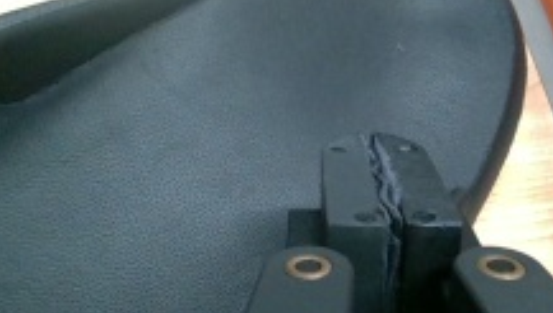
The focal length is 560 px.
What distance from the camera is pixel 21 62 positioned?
0.416 feet

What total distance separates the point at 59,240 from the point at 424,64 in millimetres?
97

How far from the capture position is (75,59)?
13.5 centimetres

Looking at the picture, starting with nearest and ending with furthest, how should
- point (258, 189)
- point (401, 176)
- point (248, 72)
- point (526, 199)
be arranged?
1. point (401, 176)
2. point (258, 189)
3. point (248, 72)
4. point (526, 199)

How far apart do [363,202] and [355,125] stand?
0.052 metres

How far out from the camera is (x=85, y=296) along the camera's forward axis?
4.46 inches

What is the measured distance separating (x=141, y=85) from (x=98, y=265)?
0.044 metres

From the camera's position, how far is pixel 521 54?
148mm

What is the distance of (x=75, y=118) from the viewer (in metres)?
0.132

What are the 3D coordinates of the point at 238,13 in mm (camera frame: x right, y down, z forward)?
(-9, -37, 144)

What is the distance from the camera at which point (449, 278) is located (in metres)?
0.073

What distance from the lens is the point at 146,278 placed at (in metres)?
0.119

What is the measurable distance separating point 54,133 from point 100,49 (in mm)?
23

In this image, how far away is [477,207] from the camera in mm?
128

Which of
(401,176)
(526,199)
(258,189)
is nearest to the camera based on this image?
(401,176)

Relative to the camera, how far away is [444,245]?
77mm

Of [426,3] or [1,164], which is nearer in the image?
[1,164]

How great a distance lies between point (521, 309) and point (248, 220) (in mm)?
61

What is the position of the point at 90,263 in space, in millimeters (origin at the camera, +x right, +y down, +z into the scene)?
(-40, 23, 121)

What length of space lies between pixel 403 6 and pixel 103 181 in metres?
0.089

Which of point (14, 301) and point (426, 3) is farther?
point (426, 3)

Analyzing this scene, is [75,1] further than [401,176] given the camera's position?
Yes

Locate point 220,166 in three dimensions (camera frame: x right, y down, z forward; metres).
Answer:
(-0.012, 0.002, 0.127)
